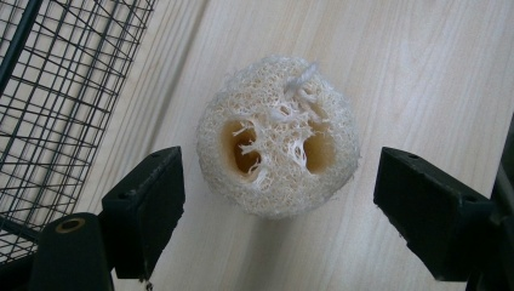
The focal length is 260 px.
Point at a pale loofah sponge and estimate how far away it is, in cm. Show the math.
Position in the image: (277, 147)
Opposite edges: (218, 193), (333, 89)
Size in the image = √((333 - 218)² + (193 - 89)²) = 155 px
Real size ≈ 5.8 cm
Depth = focal length × real size / size in the image = 260 × 5.8 / 155 = 9.7 cm
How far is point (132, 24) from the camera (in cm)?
19.0
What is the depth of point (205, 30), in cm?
18.6
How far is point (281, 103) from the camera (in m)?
0.098
